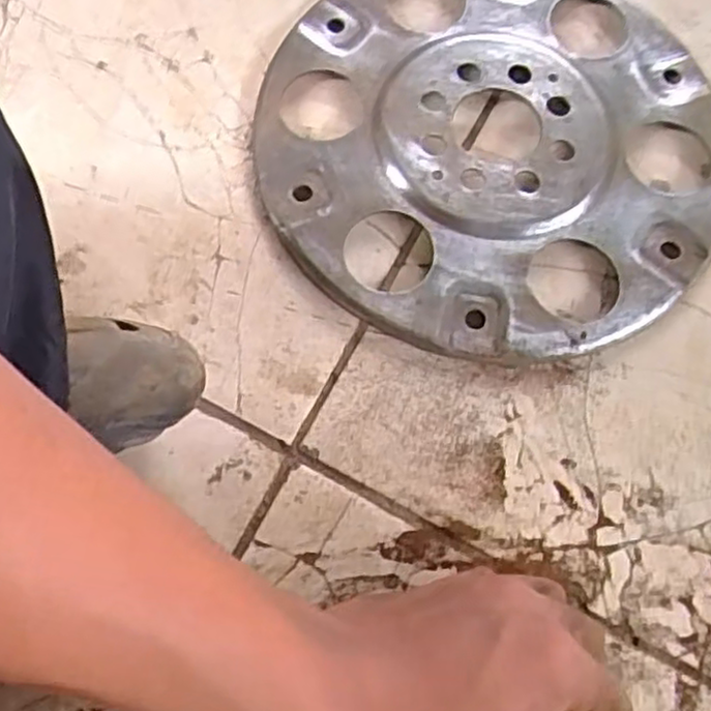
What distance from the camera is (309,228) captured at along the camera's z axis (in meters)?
0.41

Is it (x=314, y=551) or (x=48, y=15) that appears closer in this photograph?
(x=314, y=551)

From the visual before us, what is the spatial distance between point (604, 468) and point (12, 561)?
0.946 feet

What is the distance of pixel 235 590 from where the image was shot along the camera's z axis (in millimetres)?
225

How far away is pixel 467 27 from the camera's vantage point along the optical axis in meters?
0.45

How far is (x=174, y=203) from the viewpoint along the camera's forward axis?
0.42m

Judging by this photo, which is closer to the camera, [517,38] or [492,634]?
[492,634]

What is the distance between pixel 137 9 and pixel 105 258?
173 mm

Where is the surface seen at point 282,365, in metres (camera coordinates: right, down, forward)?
(-0.038, 0.005, 0.396)

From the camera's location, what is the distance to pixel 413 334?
1.291 feet

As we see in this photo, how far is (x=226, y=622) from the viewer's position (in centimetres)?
21.7

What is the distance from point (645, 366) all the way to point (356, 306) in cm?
15.2

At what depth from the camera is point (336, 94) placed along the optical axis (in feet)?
1.46

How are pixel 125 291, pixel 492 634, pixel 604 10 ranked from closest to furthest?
pixel 492 634, pixel 125 291, pixel 604 10

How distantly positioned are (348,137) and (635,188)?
159mm

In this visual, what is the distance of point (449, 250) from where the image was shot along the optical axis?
16.05 inches

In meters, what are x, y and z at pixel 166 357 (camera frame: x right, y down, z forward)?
(-0.076, 0.001, 0.304)

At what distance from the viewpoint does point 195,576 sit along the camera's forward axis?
21.3 cm

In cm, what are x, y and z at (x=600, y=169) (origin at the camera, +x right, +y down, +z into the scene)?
(13.2, -10.1, 41.9)

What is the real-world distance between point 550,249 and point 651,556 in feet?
0.53

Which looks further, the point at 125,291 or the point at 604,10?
the point at 604,10

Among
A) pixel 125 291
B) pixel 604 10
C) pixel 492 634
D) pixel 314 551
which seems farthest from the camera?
pixel 604 10

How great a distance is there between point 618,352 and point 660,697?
0.536 ft
